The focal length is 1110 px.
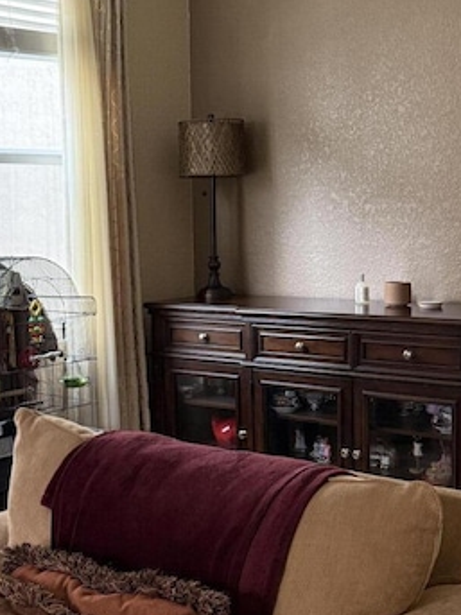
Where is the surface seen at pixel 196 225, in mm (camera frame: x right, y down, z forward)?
(-158, -375, 5041)

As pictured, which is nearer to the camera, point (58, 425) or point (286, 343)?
point (58, 425)

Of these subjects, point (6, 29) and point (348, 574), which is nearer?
point (348, 574)

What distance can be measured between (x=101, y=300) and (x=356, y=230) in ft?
3.53

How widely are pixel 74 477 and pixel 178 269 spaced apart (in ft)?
9.37

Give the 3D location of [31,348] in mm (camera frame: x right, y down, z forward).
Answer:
(-661, 137, 3635)

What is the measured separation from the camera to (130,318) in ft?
14.8

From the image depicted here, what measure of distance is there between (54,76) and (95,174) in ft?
1.37

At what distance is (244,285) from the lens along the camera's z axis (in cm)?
492

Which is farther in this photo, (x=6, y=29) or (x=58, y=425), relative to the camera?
(x=6, y=29)

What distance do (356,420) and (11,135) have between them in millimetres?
1681

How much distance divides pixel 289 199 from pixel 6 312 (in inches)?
63.7

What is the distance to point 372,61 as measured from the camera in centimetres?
444

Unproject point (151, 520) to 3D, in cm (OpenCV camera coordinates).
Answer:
(-15, 39, 202)

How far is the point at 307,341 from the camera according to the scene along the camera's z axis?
4098 millimetres

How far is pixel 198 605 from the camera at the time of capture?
1849 millimetres

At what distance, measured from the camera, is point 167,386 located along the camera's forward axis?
4577 mm

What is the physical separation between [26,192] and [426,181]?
1.55m

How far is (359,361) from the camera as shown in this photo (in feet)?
13.1

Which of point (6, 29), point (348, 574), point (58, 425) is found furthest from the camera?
point (6, 29)

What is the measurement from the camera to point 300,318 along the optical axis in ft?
13.4

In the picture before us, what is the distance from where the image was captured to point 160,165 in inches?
191

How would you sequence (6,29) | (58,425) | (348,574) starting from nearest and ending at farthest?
1. (348,574)
2. (58,425)
3. (6,29)
